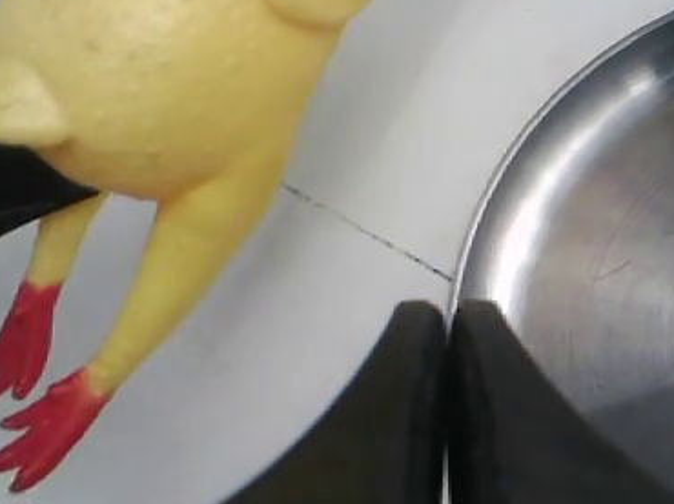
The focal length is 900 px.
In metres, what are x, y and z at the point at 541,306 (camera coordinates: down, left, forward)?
(0.022, -0.080, 0.349)

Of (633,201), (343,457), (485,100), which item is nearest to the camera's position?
(343,457)

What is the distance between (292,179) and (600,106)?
0.15 metres

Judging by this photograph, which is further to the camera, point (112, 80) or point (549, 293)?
point (549, 293)

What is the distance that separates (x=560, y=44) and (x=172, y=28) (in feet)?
0.72

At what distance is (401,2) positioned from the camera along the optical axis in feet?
1.41

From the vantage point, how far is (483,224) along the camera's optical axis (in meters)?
0.36

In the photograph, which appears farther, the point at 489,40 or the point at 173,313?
the point at 489,40

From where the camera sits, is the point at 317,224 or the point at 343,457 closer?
the point at 343,457

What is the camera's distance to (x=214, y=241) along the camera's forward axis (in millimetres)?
252

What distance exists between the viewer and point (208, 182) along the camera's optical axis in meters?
0.24

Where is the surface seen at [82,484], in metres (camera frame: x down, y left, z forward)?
(0.108, 0.118, 0.454)

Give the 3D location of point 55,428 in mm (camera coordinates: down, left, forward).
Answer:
(50, 80, 278)

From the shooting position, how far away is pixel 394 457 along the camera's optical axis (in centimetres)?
7.9

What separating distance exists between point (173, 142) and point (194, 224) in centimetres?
3.1

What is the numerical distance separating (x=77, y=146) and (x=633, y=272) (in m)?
0.21

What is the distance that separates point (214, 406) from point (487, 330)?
33.3 centimetres

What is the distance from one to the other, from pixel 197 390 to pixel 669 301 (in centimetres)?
21.9

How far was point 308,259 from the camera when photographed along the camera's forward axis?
418 millimetres

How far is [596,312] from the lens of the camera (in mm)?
337

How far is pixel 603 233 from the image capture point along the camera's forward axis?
0.34 meters

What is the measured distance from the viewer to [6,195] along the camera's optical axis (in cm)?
28.1

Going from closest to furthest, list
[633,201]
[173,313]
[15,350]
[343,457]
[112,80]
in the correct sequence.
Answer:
1. [343,457]
2. [112,80]
3. [173,313]
4. [15,350]
5. [633,201]
